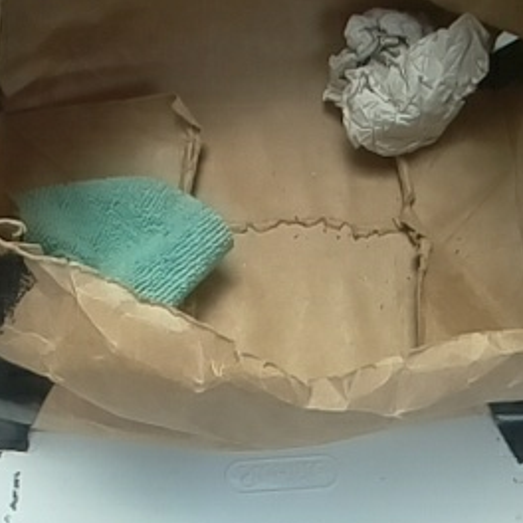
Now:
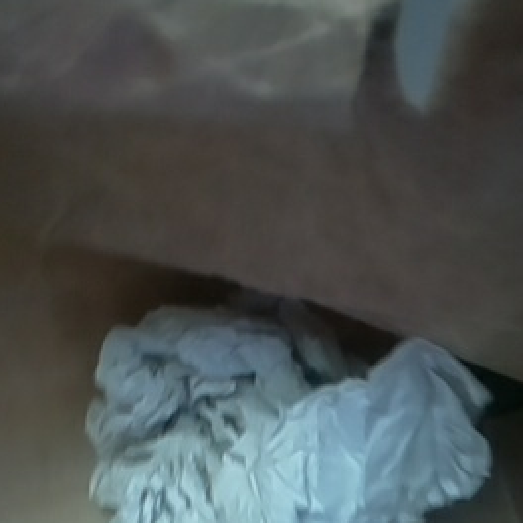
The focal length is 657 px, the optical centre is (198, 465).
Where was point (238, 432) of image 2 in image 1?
[396, 57]
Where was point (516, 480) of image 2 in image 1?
[508, 113]
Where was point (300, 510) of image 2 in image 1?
[420, 78]
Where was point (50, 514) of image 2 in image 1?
[303, 108]
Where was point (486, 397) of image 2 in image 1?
[487, 37]
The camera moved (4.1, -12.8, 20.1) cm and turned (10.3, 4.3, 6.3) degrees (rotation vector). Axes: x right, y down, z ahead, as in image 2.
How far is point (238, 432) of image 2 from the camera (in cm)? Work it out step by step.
In image 1: (396, 57)
Lens distortion: too large to triangulate
Estimated depth ≈ 10.8 cm
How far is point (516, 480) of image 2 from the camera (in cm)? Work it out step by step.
In image 1: (508, 113)
Lens distortion: too large to triangulate
Estimated depth ≈ 13.5 cm
